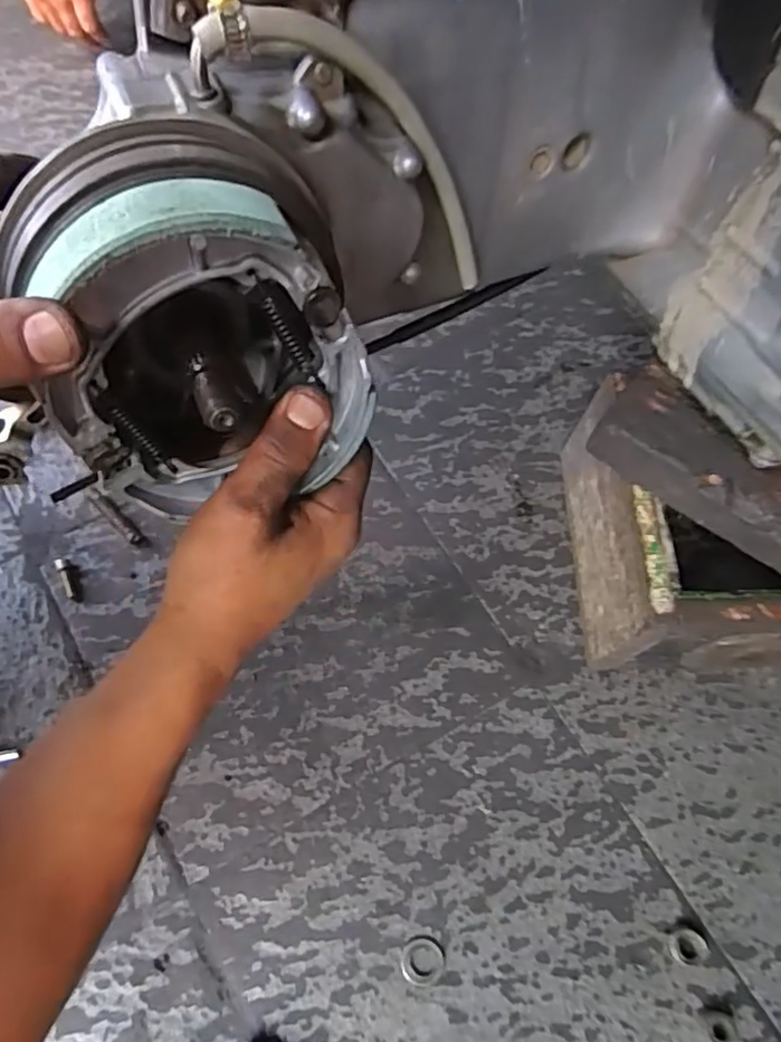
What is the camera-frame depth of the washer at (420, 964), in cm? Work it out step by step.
Opposite edges: (422, 935), (422, 987)
Actual size across the view ~ 3.5 cm
Apparent size = 987 - 935 = 52 px
Focal length ~ 650 px
Depth = focal length * actual size / apparent size = 650 * 3.5 / 52 = 43.8 cm
